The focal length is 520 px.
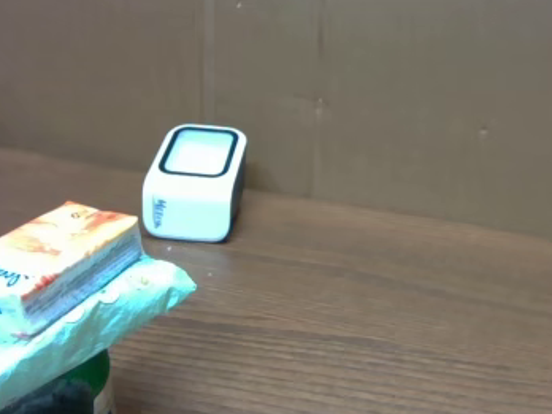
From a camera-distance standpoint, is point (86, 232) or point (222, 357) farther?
point (222, 357)

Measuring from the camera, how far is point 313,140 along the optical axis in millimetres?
624

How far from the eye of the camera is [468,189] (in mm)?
575

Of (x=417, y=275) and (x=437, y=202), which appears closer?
(x=417, y=275)

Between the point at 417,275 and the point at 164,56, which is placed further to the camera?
the point at 164,56

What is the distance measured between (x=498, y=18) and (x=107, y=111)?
0.498 meters

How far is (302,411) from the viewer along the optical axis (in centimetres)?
32.8

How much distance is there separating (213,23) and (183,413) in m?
0.447

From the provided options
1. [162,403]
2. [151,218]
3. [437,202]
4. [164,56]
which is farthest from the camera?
[164,56]

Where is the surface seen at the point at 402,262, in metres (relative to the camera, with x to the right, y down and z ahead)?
(0.127, 0.056, 0.505)

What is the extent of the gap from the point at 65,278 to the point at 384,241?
36.8 centimetres

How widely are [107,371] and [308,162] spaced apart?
0.408 metres

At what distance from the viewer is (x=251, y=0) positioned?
0.589 meters

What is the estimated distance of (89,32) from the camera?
680 millimetres

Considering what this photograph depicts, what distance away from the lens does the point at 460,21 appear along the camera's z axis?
0.518 meters

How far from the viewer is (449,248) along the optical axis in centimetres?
53.5

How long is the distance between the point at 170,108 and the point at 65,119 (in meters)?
0.166

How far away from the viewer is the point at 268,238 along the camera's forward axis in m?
0.546

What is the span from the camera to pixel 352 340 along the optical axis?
1.292ft

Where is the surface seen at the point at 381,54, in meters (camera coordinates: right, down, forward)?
(0.117, -0.167, 0.559)

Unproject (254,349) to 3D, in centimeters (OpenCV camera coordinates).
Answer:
(-1.5, 10.6, 38.4)

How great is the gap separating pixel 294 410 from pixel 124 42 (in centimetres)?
51.4

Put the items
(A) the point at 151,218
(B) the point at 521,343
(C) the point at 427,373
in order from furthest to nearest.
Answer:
(A) the point at 151,218, (B) the point at 521,343, (C) the point at 427,373
